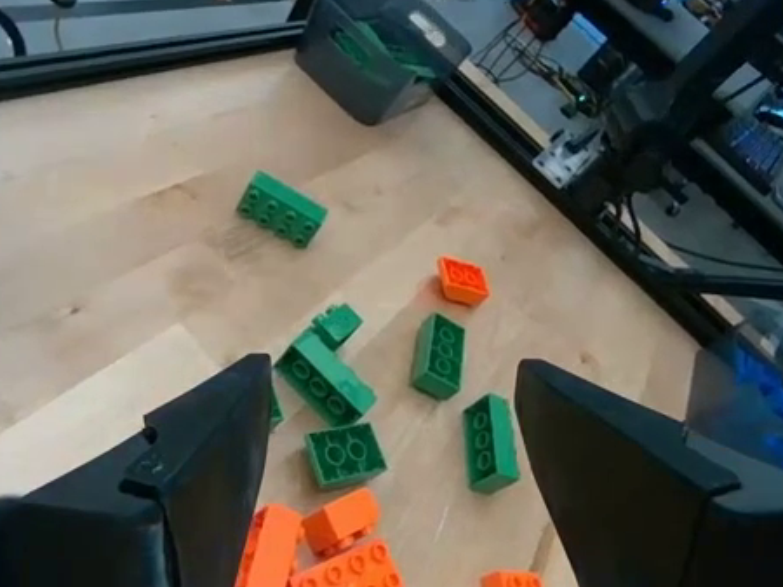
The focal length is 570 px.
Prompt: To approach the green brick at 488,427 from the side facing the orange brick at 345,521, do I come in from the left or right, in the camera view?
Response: left

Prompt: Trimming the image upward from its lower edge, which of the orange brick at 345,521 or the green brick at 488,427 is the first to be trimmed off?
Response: the orange brick

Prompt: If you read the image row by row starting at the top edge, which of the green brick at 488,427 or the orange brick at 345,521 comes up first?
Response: the green brick

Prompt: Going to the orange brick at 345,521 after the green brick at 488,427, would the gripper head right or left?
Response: left

